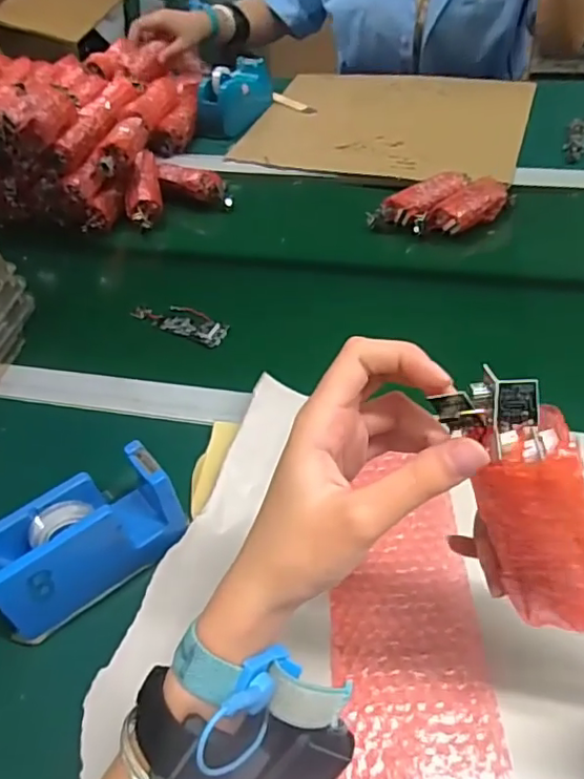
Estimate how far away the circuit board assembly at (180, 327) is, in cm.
64.5
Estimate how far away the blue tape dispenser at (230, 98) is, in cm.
93.8
